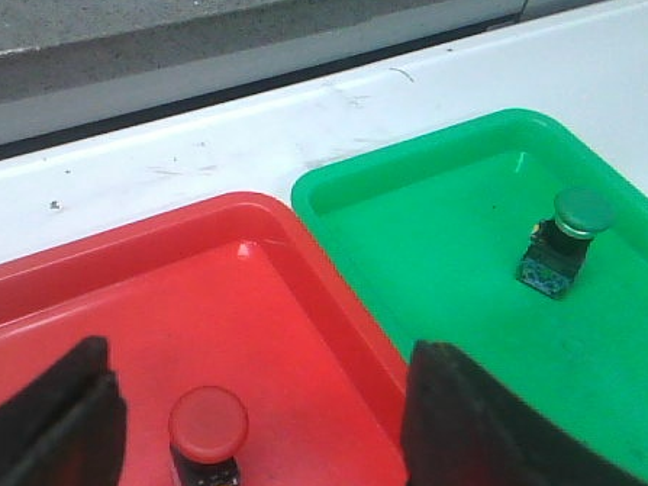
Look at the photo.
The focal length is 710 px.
* **the spot at (258, 26) distance from lens:** 56.8 cm.
* **the spot at (421, 385) depth value:** 11.4 cm.
* **the spot at (458, 261) distance from lens:** 53.2 cm.
